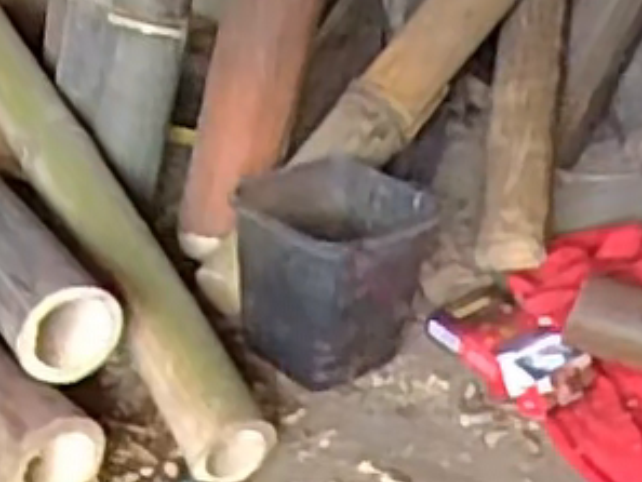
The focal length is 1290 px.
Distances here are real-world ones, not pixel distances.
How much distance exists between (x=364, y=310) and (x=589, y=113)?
371 mm

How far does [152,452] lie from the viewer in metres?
0.84

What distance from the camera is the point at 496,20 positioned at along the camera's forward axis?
1.08 meters

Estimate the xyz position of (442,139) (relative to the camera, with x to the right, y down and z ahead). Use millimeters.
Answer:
(109, -93, 1202)

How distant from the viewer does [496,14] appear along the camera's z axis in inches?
42.27

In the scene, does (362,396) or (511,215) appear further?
(511,215)

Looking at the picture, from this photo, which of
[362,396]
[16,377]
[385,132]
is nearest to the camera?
[16,377]

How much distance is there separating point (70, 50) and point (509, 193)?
37.9 cm

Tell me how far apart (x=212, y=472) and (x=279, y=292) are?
0.13m

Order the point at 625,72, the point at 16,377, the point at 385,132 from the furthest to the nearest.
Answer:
the point at 625,72 > the point at 385,132 > the point at 16,377

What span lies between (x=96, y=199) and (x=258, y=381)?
0.17 metres

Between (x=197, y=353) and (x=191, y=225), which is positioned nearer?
(x=197, y=353)

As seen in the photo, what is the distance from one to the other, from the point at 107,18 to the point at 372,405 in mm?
381

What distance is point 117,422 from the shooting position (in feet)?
2.83

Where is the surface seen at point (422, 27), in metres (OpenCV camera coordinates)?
(0.079, -0.168, 1.027)

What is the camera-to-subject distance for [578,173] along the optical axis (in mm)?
1143

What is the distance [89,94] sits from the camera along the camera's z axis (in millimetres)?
1028

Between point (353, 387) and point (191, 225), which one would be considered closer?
point (353, 387)

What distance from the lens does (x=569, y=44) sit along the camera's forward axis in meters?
1.10

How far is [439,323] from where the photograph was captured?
89.2cm

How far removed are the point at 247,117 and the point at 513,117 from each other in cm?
21.8

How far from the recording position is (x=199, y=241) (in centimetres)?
97.6

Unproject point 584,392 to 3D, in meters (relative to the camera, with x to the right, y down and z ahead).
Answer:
(0.171, 0.099, 0.872)
